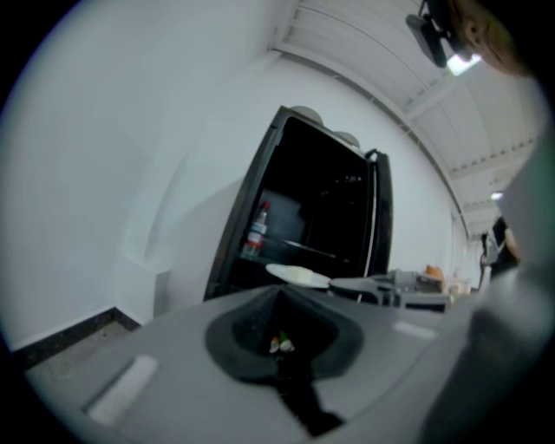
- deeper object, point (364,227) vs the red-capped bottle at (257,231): red-capped bottle at (257,231)
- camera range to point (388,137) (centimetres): 107.1
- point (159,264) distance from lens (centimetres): 47.7
